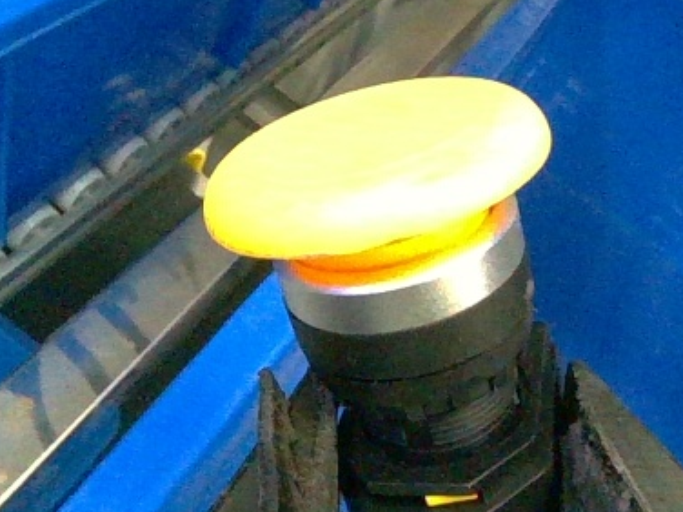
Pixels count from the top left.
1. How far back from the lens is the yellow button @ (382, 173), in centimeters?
About 7.4 cm.
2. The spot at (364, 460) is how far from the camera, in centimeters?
About 8.8 cm.
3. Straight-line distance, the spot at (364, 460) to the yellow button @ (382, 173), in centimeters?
About 3.6 cm.
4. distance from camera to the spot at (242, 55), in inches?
About 19.1 in.
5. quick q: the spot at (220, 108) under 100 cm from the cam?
Yes.
